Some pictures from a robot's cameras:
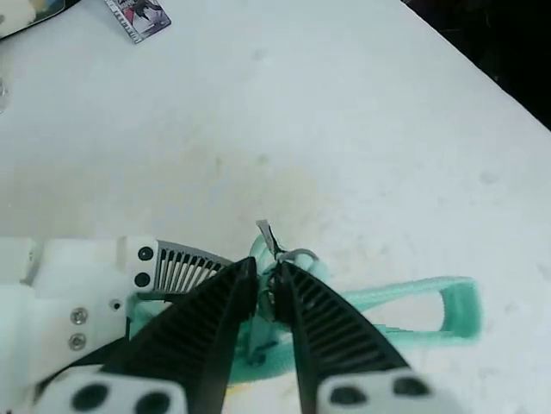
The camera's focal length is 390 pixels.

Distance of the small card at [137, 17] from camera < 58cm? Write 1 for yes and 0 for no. 1
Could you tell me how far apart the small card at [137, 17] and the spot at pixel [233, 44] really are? Roughly 10.0cm in a straight line.
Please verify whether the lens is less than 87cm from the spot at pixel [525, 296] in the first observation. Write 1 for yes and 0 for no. 1
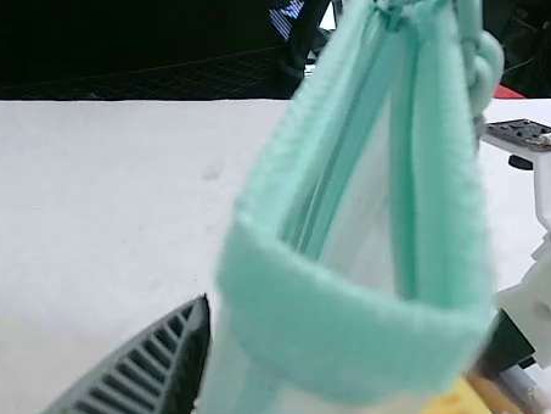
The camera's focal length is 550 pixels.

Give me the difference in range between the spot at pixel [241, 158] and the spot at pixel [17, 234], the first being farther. It's 10.3cm farther away.
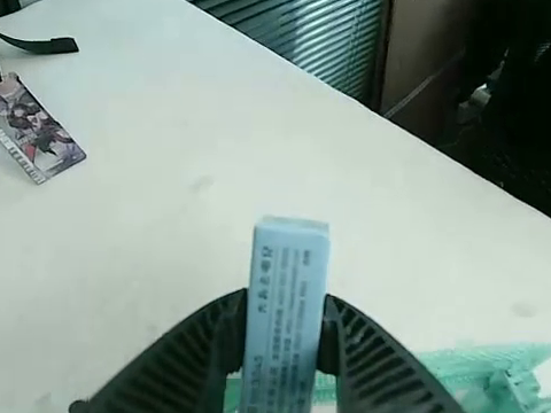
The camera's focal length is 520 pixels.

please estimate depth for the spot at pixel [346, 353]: Roughly 11.0cm from the viewpoint.
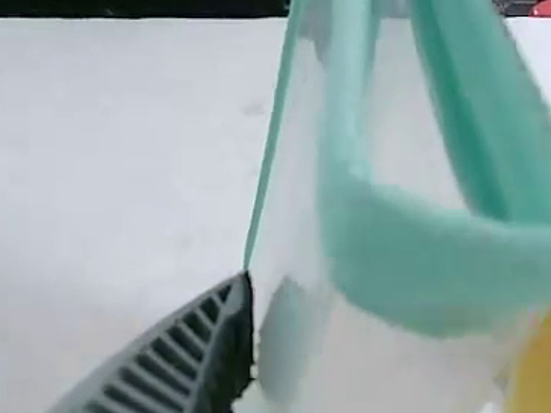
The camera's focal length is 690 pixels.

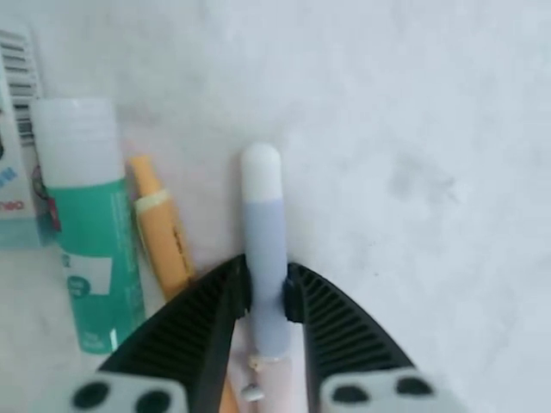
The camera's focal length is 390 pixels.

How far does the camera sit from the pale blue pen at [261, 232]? Somewhere near 12.5cm.
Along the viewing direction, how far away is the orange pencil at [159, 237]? Close to 12.4cm.
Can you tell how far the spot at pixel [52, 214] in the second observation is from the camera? 32.5cm from the camera.
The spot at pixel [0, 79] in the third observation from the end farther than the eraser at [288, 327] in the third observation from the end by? Around 26.9cm deeper.
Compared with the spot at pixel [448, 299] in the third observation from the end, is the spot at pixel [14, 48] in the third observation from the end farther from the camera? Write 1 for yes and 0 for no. 1
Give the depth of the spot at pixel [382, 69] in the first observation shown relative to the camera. Its depth is about 41.7cm.
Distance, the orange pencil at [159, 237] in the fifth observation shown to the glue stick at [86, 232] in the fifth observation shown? Close to 2.1cm.
